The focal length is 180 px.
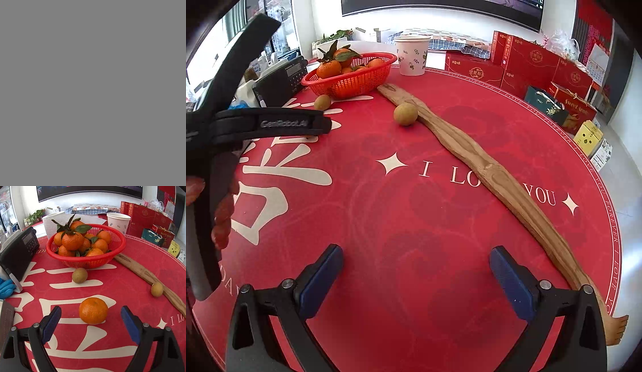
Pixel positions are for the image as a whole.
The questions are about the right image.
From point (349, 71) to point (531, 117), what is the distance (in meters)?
0.319

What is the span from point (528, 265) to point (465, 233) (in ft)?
0.188

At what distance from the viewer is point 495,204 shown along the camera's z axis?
0.135 meters

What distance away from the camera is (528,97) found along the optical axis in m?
0.860

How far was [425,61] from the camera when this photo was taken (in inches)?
10.93

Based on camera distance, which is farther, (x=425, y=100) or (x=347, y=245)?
(x=425, y=100)

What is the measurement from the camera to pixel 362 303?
95 mm

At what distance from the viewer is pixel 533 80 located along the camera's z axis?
848 mm

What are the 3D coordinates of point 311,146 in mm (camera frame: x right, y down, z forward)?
(-122, -58, 177)

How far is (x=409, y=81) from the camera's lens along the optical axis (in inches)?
10.76

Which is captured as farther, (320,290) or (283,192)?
(283,192)

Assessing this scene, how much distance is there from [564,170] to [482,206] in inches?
5.62

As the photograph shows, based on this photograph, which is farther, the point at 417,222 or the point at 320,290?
the point at 417,222

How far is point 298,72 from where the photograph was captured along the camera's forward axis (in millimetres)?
266

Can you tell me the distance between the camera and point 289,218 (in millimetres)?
127

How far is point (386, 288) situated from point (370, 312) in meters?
0.021

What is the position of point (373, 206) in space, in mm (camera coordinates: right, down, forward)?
(-33, 8, 135)
